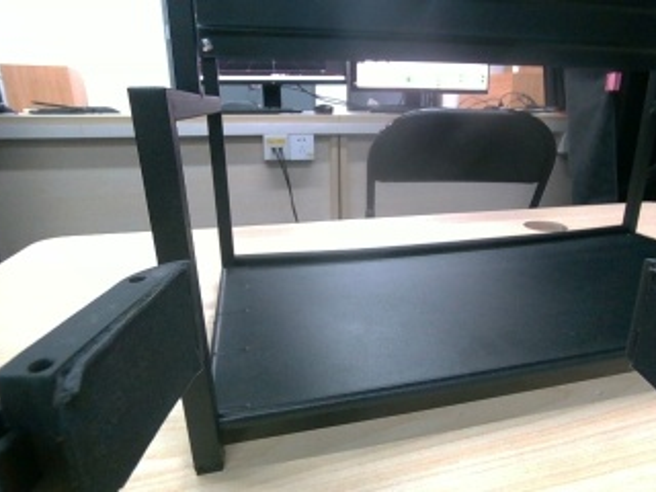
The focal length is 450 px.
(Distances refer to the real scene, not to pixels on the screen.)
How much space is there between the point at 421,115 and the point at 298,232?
626mm

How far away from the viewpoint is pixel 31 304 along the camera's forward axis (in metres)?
0.371

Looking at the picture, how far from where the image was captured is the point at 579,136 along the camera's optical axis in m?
1.470

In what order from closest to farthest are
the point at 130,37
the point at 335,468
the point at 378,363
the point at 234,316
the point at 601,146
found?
the point at 335,468
the point at 378,363
the point at 234,316
the point at 601,146
the point at 130,37

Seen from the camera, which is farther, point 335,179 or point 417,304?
point 335,179

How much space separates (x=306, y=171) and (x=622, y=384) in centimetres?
140.5

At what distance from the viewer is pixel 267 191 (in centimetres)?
157.9

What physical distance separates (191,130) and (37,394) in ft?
5.004

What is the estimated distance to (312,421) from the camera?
0.220 metres

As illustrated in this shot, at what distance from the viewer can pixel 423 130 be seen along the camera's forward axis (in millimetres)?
1032

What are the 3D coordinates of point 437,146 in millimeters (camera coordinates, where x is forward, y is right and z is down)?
(1051, 264, -238)

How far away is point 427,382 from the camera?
0.227 metres

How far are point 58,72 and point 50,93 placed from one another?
14.7cm

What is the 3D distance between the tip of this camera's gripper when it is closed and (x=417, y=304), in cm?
21.3

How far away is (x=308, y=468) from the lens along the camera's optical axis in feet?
0.639

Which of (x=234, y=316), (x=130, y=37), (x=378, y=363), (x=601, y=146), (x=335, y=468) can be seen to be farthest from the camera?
(x=130, y=37)

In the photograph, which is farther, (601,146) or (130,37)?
(130,37)

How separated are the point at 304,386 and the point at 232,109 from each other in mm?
1552

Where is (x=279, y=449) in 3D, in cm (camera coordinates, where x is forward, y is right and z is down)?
(20.6, -2.2, 9.3)

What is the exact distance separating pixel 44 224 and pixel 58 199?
0.093 m

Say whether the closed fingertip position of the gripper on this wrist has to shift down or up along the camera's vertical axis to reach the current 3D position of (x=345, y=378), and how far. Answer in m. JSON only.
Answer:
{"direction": "down", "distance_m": 0.062}

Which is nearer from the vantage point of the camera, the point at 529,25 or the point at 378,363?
the point at 378,363

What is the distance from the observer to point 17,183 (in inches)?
56.31

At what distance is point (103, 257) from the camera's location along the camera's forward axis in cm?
48.1

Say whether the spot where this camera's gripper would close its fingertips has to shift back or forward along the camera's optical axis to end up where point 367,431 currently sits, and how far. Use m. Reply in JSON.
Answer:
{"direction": "forward", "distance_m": 0.103}

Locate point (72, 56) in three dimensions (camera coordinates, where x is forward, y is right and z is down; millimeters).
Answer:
(3089, -1667, -1247)

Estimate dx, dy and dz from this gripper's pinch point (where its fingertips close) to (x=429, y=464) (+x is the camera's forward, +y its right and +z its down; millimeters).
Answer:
(82, 25, 89)
